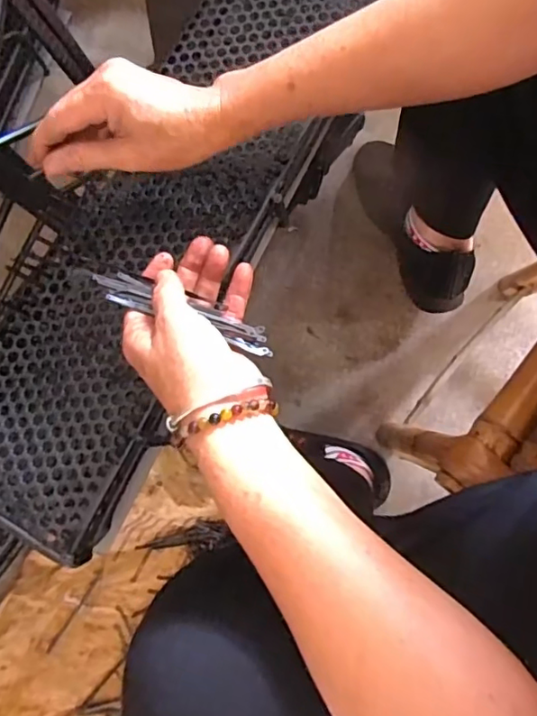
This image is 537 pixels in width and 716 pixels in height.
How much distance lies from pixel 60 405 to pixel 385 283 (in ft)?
1.599

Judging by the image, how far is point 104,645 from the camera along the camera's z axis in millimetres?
742

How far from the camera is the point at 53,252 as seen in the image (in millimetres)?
427

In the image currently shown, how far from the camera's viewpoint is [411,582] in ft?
0.918

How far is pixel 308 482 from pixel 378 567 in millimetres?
50

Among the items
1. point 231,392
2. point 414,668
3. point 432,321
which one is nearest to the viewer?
point 414,668

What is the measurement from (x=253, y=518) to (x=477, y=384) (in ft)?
1.846

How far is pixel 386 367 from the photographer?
2.492 feet

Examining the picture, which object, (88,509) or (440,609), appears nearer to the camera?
(440,609)

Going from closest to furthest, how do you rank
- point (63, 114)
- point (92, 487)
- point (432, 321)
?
point (63, 114), point (92, 487), point (432, 321)

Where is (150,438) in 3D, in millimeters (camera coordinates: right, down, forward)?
(-83, 55, 405)

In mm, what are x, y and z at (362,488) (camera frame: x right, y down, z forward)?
(101, 134, 620)

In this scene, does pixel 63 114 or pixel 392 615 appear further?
pixel 63 114

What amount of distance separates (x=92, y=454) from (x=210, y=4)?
1.236 ft

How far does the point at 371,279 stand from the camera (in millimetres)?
764

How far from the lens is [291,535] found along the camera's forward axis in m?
0.280

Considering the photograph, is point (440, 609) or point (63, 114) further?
point (63, 114)

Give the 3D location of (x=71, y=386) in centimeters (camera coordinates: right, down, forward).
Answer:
(-14.5, 1.9, 41.8)

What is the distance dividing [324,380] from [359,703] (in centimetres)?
51.4

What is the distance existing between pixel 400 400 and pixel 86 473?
1.521 ft

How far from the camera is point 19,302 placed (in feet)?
1.394

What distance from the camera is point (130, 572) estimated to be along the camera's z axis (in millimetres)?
747

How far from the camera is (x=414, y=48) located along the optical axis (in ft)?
0.970
